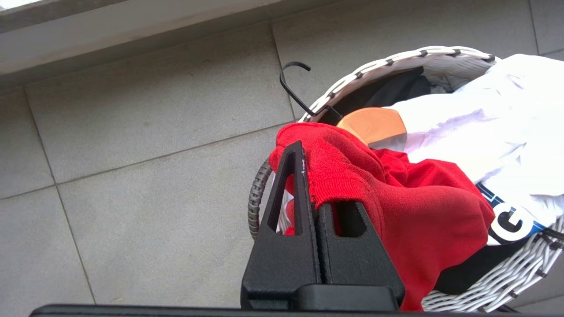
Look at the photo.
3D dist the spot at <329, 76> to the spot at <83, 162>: 66.4 centimeters
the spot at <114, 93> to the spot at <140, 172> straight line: 20.5 centimeters
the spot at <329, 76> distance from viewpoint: 73.7 centimeters
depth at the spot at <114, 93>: 71.1 centimeters
